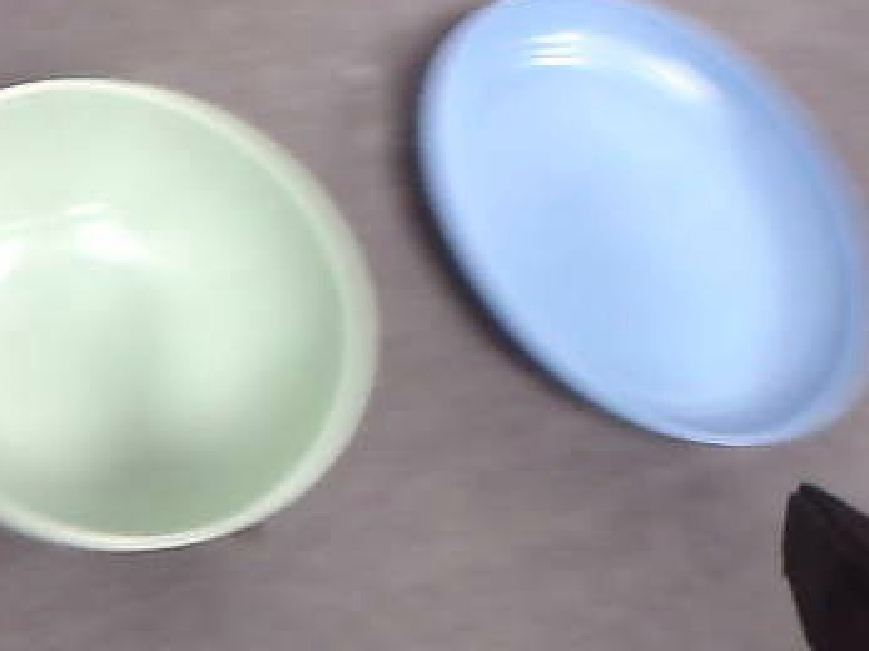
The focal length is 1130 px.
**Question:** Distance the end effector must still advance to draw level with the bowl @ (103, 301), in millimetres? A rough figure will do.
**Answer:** 218 millimetres.

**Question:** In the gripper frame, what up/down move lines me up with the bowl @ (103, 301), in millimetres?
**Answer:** 66 millimetres down.

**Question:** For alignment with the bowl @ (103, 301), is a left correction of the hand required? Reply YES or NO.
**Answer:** YES.

